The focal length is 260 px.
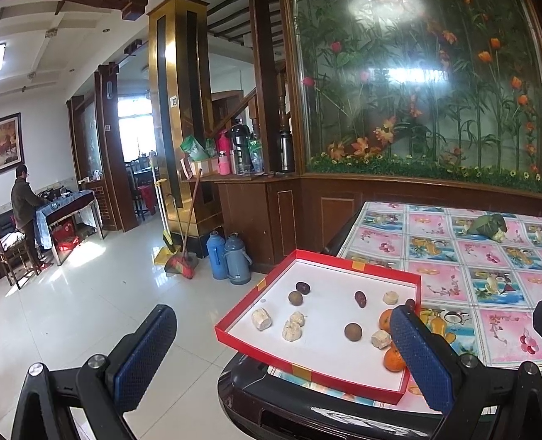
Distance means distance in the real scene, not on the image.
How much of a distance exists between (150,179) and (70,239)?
1607mm

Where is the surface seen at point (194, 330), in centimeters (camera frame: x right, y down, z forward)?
(-46.5, 65.9, 139.0)

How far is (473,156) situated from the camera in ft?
3.831

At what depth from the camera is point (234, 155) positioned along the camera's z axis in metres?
1.912

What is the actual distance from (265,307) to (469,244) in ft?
1.827

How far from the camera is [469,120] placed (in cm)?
111.1

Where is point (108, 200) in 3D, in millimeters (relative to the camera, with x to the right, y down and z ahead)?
(-2413, -320, 3242)

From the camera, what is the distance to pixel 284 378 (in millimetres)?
272

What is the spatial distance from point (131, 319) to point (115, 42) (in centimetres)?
321.8

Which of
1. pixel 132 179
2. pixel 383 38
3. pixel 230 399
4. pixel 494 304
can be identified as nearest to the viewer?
pixel 230 399

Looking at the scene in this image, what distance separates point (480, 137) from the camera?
3.641 feet

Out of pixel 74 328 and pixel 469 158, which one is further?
pixel 74 328

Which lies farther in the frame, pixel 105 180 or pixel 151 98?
pixel 105 180

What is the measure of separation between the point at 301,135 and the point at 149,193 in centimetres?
284.0

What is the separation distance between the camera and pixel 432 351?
0.214 ft

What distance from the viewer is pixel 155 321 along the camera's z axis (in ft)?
0.290

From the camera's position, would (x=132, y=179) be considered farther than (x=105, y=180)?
Yes

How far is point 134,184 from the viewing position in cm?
356.1

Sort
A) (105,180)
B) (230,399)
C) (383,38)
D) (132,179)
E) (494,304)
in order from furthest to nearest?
(132,179), (105,180), (383,38), (494,304), (230,399)

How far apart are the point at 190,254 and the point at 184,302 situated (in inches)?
23.78

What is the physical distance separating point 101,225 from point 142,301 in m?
2.254

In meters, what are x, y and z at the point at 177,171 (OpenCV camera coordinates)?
(-0.811, -0.428, 2.090)

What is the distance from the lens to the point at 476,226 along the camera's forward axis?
0.559 meters
